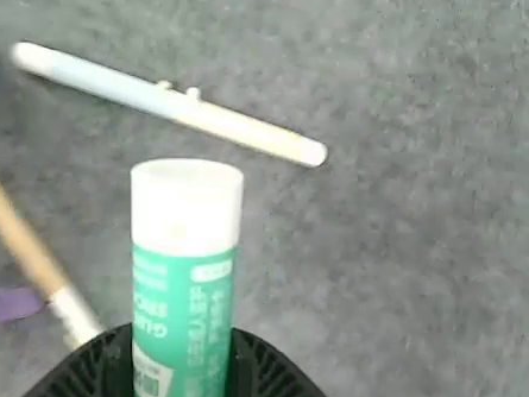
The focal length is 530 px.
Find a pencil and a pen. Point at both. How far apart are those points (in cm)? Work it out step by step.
Pencil: at (16, 228), depth ≈ 24.2 cm
Pen: at (170, 104), depth ≈ 24.5 cm
Offset across the image ≈ 9.0 cm
Depth offset = 24.5 − 24.2 = 0.3 cm
Distance = √(offset across the image² + depth offset²) = √(9.0² + 0.3²) = 9.0 cm
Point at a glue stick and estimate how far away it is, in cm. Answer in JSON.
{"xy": [187, 244], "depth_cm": 10.2}
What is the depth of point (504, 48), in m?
0.269
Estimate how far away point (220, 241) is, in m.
0.104
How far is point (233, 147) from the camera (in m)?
0.255
